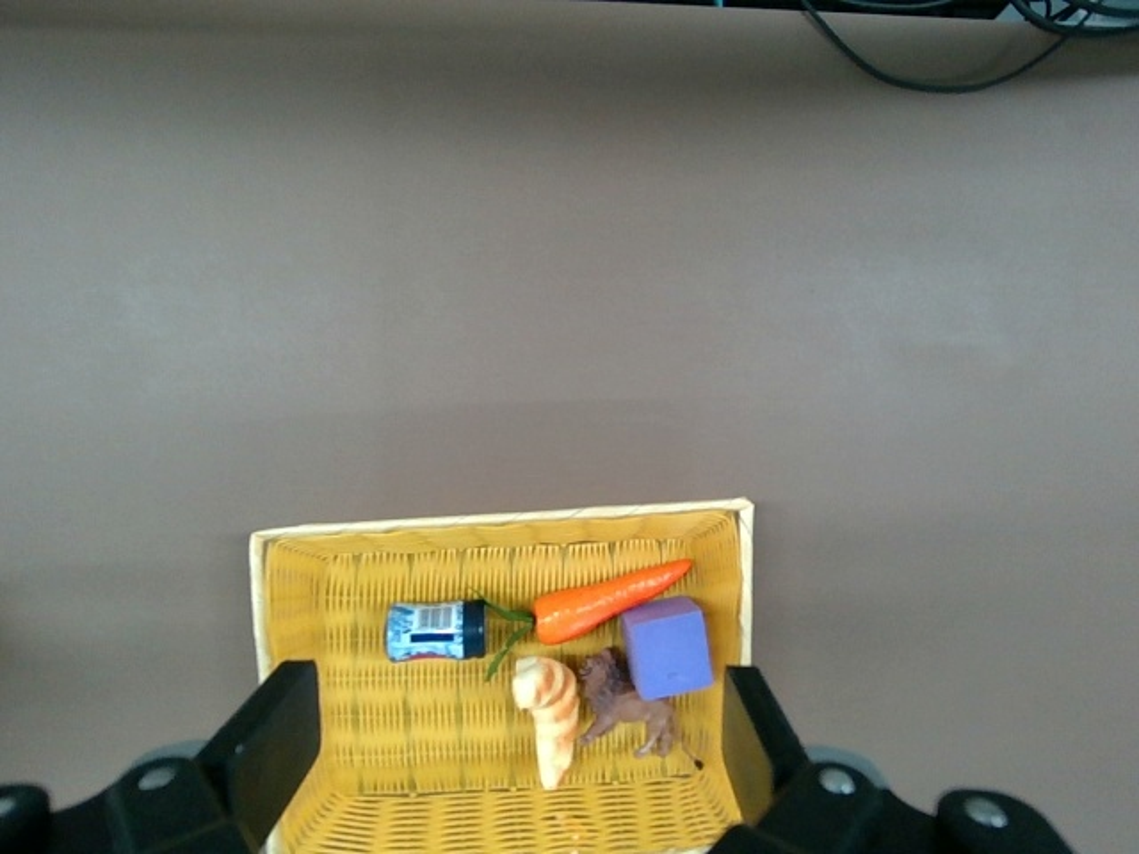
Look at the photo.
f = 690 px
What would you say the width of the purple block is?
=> about 0.065 m
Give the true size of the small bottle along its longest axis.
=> about 0.077 m
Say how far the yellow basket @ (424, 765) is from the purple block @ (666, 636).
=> about 0.245 m
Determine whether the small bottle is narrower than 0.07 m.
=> yes
